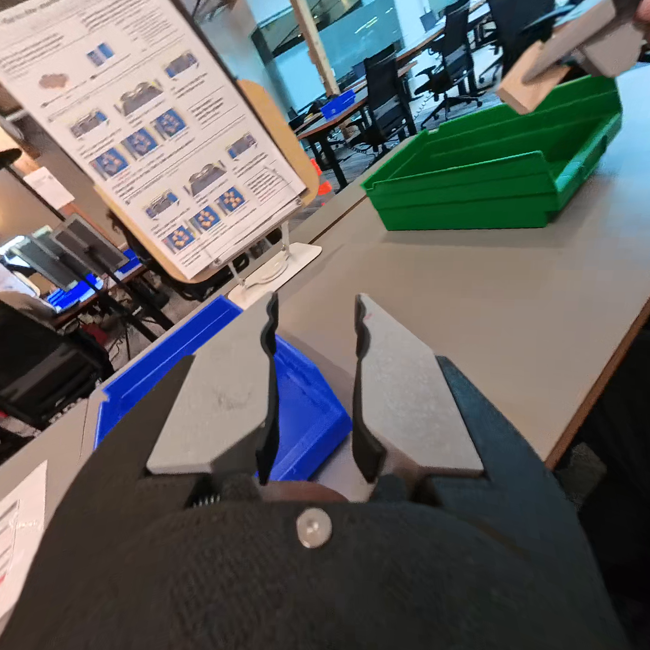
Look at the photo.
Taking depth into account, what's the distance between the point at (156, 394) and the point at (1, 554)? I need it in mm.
617
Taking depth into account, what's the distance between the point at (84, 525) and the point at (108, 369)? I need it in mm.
2479
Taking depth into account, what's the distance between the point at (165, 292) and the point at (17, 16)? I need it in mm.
3862
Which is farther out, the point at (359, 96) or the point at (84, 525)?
point at (359, 96)
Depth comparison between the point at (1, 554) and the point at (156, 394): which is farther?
point at (1, 554)
